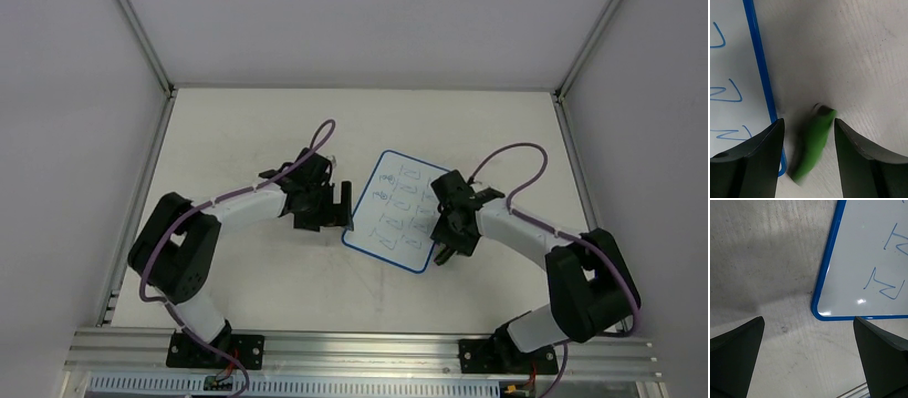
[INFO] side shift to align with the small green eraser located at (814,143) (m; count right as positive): 0.007
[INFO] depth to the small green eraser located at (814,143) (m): 0.174
